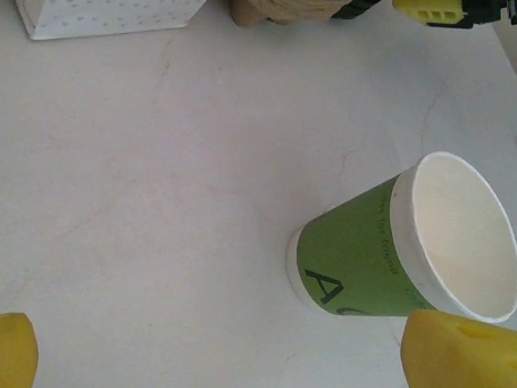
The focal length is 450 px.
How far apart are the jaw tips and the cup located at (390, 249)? The cup located at (390, 249) lies roughly 0.150 m from the fingertips.
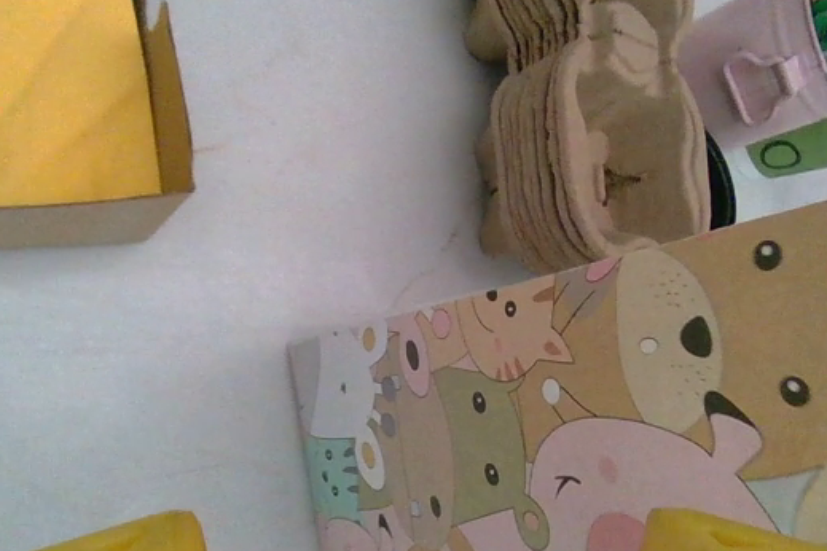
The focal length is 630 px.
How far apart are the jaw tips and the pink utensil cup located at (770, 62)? The pink utensil cup located at (770, 62) lies roughly 0.365 m from the fingertips.
